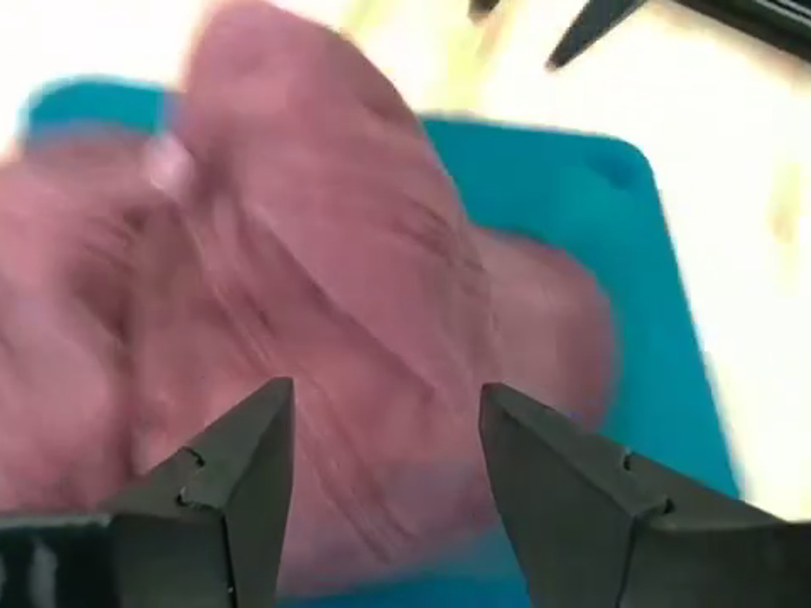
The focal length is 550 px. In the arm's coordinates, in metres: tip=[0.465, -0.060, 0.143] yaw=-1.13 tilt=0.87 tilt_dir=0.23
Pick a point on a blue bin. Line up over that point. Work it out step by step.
Blue bin: at (555, 186)
Spot straight below the gripper: (341, 458)
Gap right in the picture ~ 0.110 m
Gap up in the picture ~ 0.140 m
Picture right, in the arm's axes = (cos(yaw), sin(yaw)) = (cos(-1.13), sin(-1.13)) = (0.427, -0.904)
Picture up, in the arm's axes = (-sin(yaw), cos(yaw)) = (0.904, 0.427)
Move = gap right * picture right + gap up * picture up = 0.110 * (0.427, -0.904) + 0.140 * (0.904, 0.427) = (0.174, -0.040) m
Target = tip + move = (0.465, -0.060) + (0.174, -0.040) = (0.639, -0.100) m
Distance to move = sqrt(0.174**2 + (-0.040)**2) = 0.179 m
Lined up before moving (within 0.02 m)? 0.179 >= 0.02, so no
